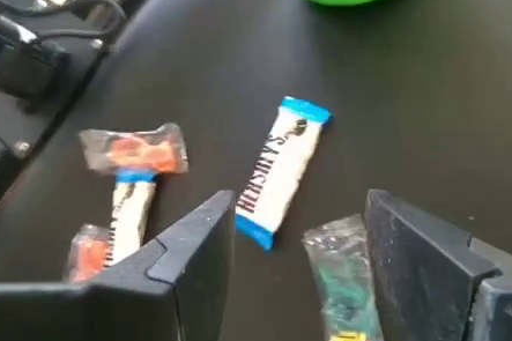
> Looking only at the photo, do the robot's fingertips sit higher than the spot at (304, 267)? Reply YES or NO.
YES
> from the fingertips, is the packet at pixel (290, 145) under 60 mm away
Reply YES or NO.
NO
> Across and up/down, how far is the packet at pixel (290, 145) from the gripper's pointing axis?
right 2 mm, then down 31 mm
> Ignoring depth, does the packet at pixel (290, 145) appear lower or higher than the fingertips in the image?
higher
